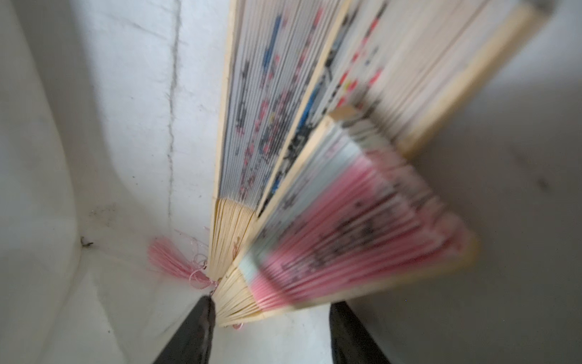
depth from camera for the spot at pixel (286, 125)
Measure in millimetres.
84 millimetres
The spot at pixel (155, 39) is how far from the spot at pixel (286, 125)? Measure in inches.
2.0 inches
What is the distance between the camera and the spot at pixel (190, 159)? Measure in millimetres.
108 millimetres
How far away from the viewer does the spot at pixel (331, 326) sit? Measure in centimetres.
9.3 centimetres
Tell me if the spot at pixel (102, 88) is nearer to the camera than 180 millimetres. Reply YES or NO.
YES
